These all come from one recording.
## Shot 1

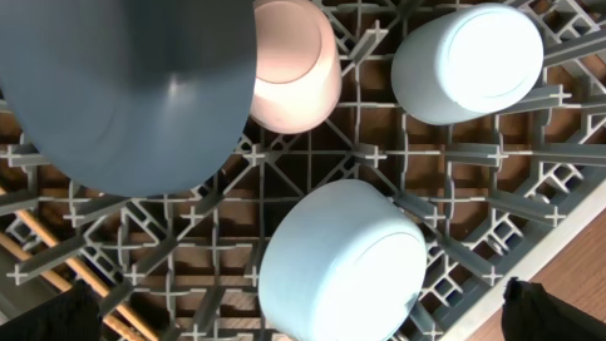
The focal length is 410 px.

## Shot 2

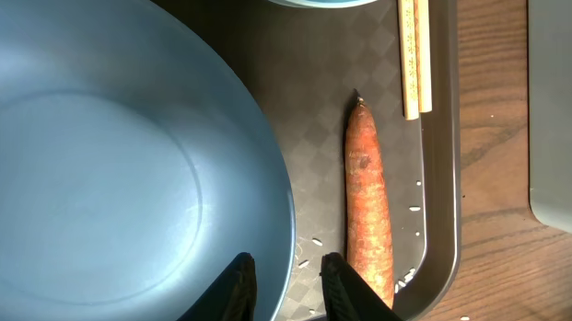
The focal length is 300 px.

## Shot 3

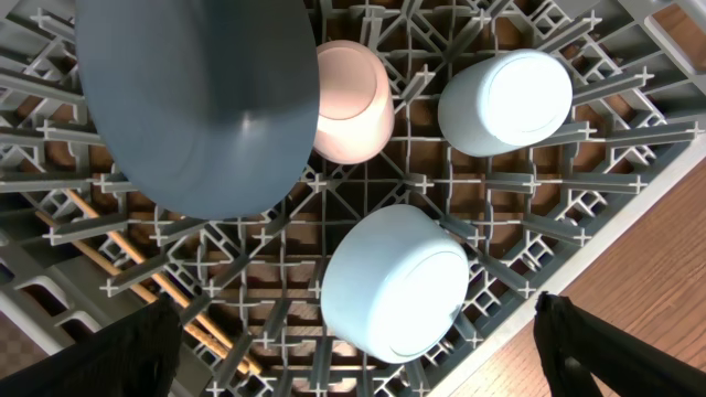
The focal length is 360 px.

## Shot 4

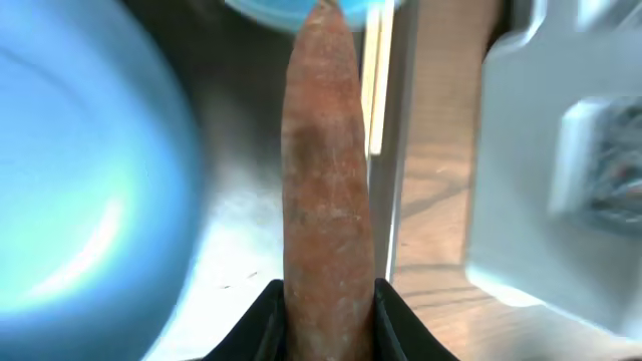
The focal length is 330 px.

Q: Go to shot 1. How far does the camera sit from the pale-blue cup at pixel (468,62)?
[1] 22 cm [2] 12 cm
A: 1
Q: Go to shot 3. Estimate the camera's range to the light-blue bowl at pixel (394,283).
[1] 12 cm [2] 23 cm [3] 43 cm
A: 2
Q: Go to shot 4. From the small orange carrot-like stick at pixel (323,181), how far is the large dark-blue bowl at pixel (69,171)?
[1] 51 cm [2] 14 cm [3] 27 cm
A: 2
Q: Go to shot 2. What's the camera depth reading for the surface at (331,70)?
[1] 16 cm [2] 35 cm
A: 1
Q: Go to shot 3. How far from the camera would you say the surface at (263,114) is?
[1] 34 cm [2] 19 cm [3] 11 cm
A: 2
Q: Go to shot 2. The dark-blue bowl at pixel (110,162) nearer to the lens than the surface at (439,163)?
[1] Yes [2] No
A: 1
